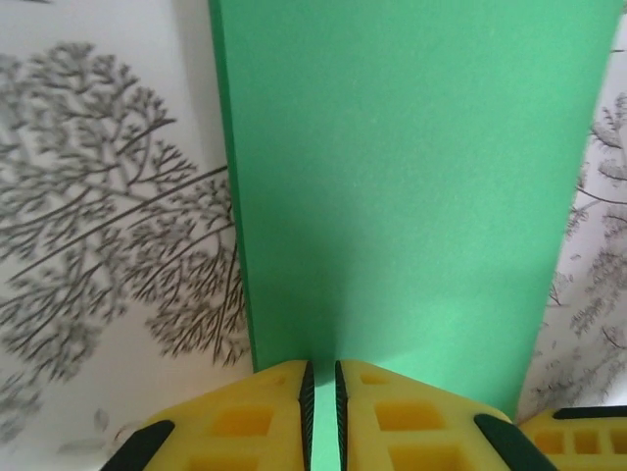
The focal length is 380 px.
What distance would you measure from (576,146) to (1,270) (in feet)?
0.475

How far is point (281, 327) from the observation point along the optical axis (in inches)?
3.32

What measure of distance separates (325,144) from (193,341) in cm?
5.1

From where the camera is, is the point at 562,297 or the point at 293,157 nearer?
the point at 293,157

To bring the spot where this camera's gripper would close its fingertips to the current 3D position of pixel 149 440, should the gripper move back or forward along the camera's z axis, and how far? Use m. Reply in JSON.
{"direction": "back", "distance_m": 0.036}

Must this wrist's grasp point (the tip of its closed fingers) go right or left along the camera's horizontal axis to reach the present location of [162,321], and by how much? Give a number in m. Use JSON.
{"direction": "left", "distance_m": 0.034}

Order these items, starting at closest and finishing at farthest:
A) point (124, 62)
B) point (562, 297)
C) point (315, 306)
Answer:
point (124, 62) < point (315, 306) < point (562, 297)

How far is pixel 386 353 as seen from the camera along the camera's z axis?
0.316 feet

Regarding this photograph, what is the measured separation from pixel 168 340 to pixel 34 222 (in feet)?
0.111

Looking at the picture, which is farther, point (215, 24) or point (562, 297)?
point (562, 297)

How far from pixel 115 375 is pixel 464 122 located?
9.5 cm

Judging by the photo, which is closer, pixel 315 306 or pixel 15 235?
pixel 15 235

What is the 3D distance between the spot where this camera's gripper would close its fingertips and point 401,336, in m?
0.022

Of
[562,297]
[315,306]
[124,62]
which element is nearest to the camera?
[124,62]

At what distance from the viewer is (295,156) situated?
0.073 meters

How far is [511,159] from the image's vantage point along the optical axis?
0.326 feet

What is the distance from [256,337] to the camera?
8.5cm

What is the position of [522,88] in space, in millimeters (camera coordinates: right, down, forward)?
(52, -37, 95)

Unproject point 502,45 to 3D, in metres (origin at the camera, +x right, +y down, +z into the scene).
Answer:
(0.043, -0.044, 0.088)

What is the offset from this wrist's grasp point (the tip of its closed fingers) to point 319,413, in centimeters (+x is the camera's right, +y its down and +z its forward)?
(-0.1, 1.2, 0.5)

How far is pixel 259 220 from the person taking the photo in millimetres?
75

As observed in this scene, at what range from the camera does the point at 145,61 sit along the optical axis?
0.065 metres

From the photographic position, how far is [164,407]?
8.5 centimetres

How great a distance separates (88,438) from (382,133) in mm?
89

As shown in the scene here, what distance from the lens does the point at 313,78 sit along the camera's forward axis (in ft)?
0.231

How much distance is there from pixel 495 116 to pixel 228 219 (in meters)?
0.068

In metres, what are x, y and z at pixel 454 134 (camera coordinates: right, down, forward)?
(0.032, -0.023, 0.088)
